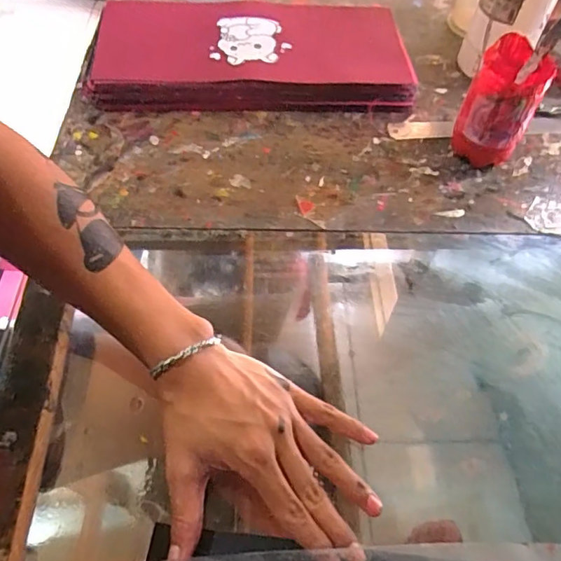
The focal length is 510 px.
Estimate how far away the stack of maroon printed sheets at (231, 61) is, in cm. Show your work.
Edges: (92, 55), (408, 55)
True size ≈ 37.7 cm
Size in the image = 408 - 92 = 316 px
Distance = focal length × true size / size in the image = 510 × 37.7 / 316 = 60.8 cm
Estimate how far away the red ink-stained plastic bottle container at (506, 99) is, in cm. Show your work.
Edges: (528, 39), (465, 160)
True size ≈ 14.0 cm
Size in the image = √((528 - 465)² + (160 - 39)²) = 136 px
Distance = focal length × true size / size in the image = 510 × 14.0 / 136 = 52.5 cm
